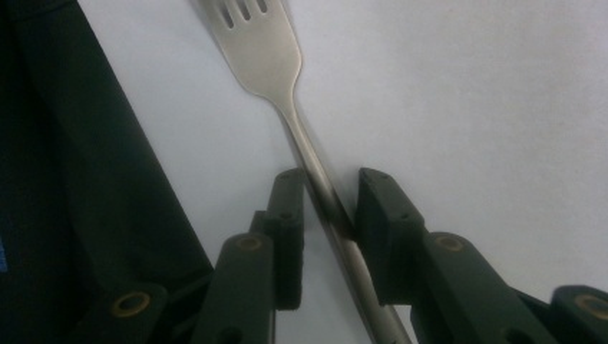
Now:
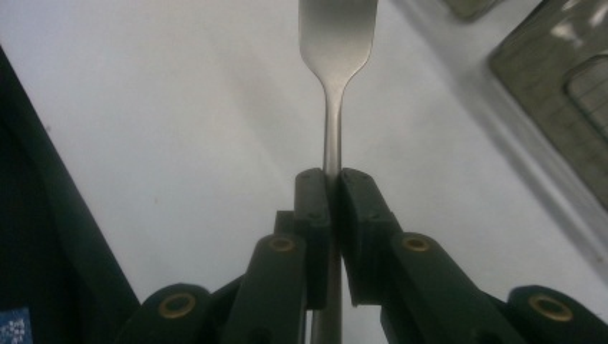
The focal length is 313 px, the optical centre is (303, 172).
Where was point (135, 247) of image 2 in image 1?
[166, 96]
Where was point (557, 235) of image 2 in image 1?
out of view
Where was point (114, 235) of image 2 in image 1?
[128, 69]
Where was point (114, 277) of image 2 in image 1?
[127, 140]
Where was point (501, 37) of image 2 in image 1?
out of view
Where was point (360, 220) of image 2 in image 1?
on the gripper
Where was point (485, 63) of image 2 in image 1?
out of view
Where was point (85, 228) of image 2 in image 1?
[75, 48]
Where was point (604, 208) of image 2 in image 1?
out of view
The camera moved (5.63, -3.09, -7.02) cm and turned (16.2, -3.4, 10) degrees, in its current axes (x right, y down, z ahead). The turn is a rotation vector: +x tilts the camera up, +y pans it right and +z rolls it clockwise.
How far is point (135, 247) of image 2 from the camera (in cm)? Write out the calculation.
Match in image 1: (166, 96)
Lens distortion: small
Without the rotation = (166, 96) rotated by (-16.2, 3.4, -10) degrees = (187, 208)
Disparity in x = 187 − 135 = 52 px
Pixels from centre = 187 − 303 = -116 px
Depth = (focal length × move right − pixels from centre × move ahead) / disparity = (313 × 5.63 − (-116) × (-7.02)) / 52 = (1762.19 − 814.32) / 52 = 947.87 / 52 = 18.2 cm
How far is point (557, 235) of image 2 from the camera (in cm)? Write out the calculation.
Match in image 1: out of view, so can't triangulate
Depth ≈ 16.9 cm
